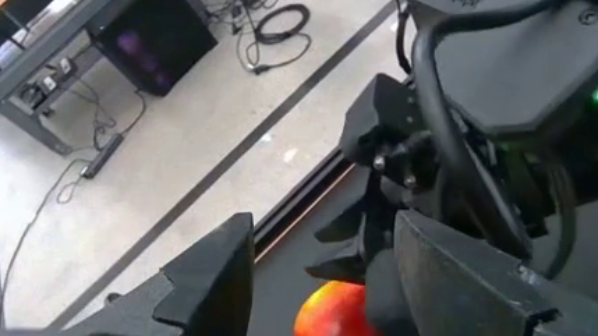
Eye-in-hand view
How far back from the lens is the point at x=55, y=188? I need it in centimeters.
around 239.8 cm
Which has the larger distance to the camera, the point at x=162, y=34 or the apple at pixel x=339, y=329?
the point at x=162, y=34
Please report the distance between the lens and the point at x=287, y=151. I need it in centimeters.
around 177.3 cm
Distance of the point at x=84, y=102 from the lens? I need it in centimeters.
around 280.5 cm
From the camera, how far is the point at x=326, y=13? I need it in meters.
around 2.178 m
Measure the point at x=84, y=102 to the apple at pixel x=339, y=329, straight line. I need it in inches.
around 113.5 in
